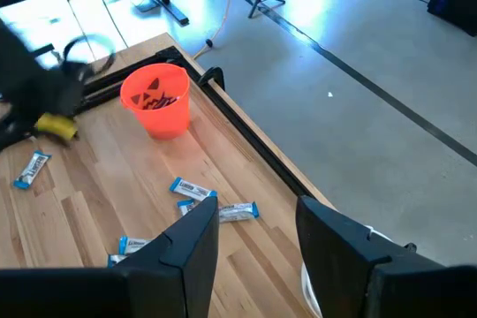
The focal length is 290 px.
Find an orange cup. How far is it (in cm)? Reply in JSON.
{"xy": [155, 87], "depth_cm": 68.4}
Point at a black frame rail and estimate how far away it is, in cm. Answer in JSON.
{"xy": [102, 89], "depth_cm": 77.3}
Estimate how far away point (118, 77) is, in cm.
78.7
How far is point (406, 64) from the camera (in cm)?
207.4
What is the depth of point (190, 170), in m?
0.623
